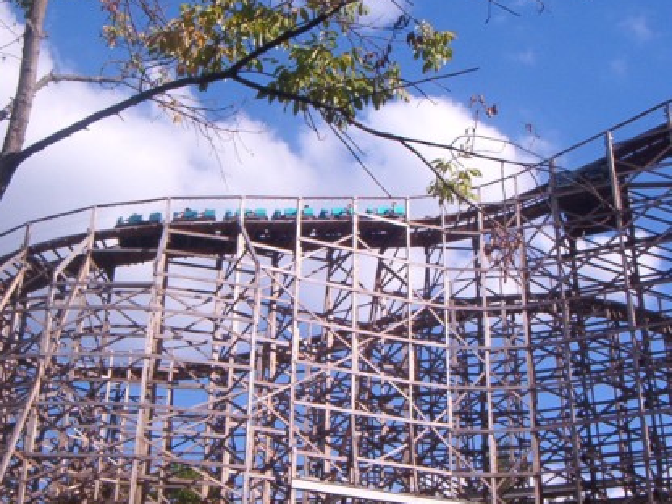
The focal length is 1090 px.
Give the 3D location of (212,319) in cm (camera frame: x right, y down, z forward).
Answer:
(-209, 113, 1851)

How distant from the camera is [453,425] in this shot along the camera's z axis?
1910 centimetres

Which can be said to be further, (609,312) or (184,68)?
(609,312)

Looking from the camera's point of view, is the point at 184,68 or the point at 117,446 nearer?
the point at 184,68

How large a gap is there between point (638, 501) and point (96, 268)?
449 inches

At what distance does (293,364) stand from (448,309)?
3319 mm

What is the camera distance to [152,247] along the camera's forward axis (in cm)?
2204

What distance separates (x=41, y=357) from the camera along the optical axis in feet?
60.1

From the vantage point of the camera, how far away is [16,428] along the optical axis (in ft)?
56.9

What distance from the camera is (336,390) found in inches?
836

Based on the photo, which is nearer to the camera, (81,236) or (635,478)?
(635,478)

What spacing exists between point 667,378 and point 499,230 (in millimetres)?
12900

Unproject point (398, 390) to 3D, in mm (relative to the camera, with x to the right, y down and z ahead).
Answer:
(1097, 2437, 19224)

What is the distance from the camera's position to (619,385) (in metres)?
19.5

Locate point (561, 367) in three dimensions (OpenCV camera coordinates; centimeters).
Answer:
(410, 210, 1977)

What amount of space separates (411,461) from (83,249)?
7.63 meters

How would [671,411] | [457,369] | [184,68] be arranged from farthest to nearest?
1. [457,369]
2. [671,411]
3. [184,68]

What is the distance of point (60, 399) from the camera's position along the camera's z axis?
1827cm

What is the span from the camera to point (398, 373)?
21.4m

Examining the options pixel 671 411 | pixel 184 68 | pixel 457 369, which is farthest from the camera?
pixel 457 369

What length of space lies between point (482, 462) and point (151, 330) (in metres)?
6.55

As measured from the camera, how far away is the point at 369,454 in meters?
21.5

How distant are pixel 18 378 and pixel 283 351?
17.5 ft
